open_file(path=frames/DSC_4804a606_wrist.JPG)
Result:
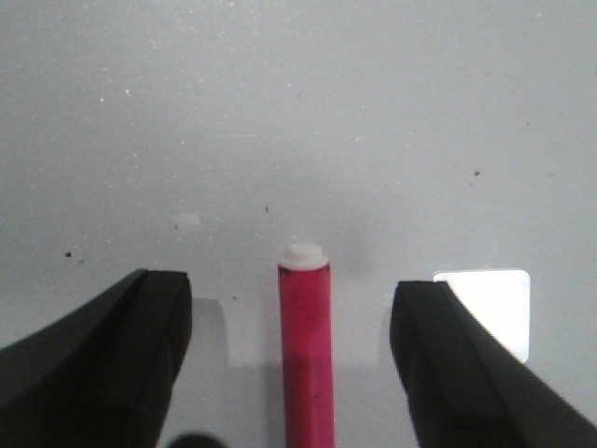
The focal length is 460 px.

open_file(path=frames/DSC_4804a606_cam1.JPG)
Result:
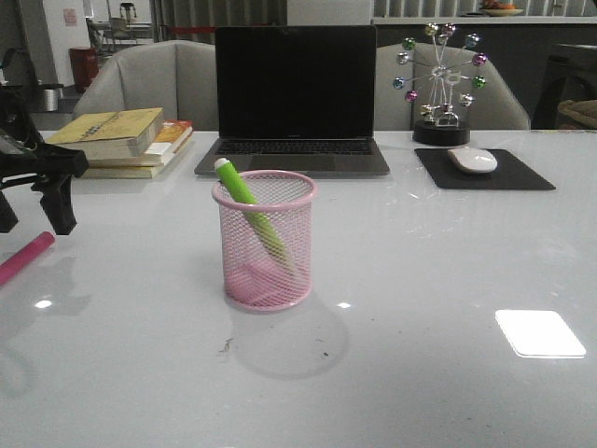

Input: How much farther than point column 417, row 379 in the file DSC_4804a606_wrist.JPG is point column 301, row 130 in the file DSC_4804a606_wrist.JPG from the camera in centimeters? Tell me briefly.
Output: Just about 5.6 centimetres.
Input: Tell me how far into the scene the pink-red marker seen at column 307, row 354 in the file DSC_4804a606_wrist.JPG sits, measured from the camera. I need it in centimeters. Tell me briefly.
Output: Maybe 13.9 centimetres.
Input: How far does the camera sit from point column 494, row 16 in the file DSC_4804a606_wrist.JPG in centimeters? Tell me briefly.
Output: Somewhere near 14.6 centimetres.
